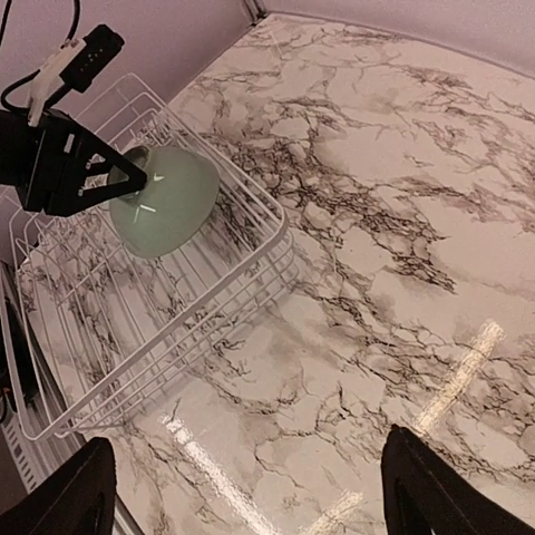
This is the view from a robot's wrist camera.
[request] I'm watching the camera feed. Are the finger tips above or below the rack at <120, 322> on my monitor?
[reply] below
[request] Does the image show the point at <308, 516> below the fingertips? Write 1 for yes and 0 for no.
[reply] 1
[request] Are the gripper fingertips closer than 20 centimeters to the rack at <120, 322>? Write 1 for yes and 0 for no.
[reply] 0
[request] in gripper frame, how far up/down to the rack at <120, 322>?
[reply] down 17.4 centimeters
